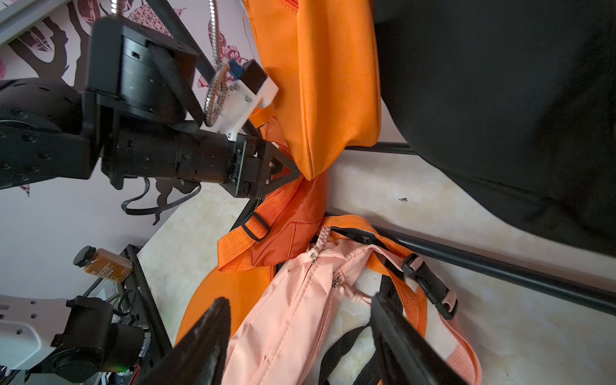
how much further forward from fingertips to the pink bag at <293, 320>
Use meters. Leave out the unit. 0.097
